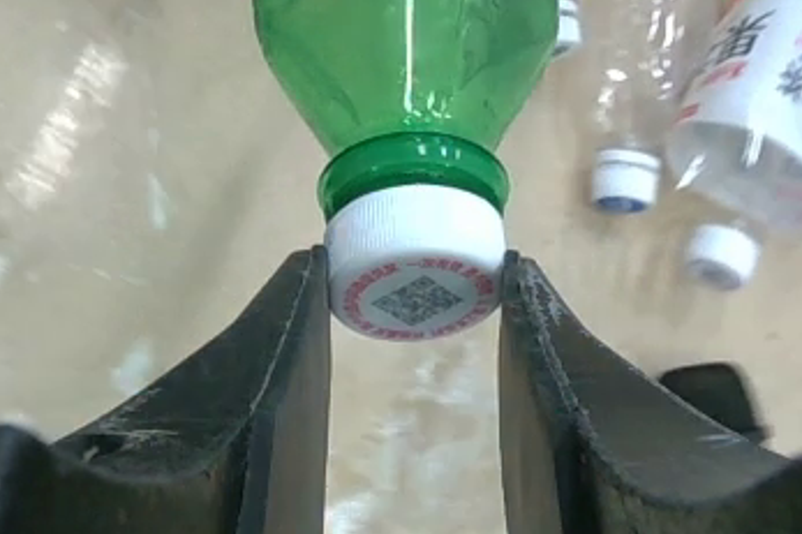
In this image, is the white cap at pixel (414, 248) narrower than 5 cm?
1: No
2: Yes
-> 2
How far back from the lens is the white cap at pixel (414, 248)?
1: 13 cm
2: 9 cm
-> 1
